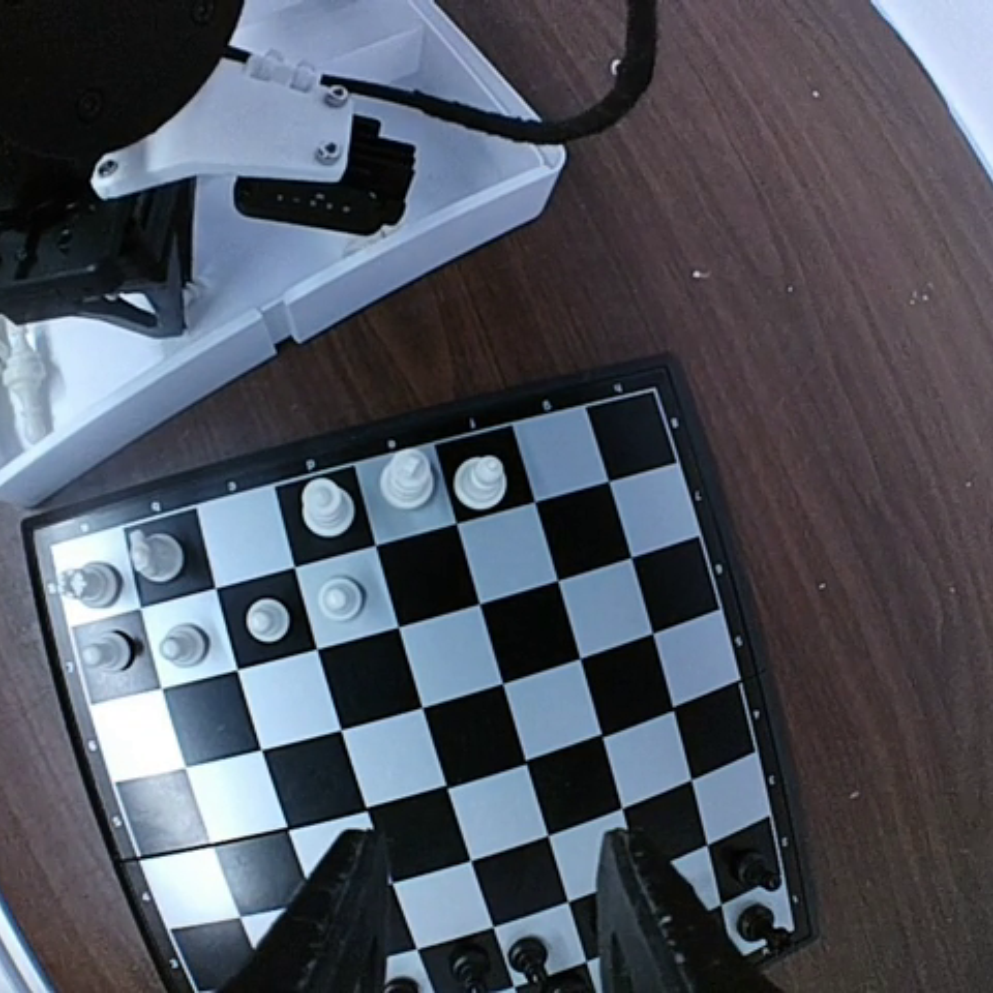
<question>how far do the fingers have to go forward to get to the pawn at (x=478, y=480)
Tell me briefly.</question>
<answer>Something like 17.3 cm.</answer>
<question>Does the ray from the fingers go within 5 cm of the board at (x=547, y=681)? (Y/N)</question>
<answer>N</answer>
<question>How far off is the board at (x=547, y=681) from whoever took this picture? Tell me briefly.</question>
<answer>Estimated at 26.0 cm.</answer>
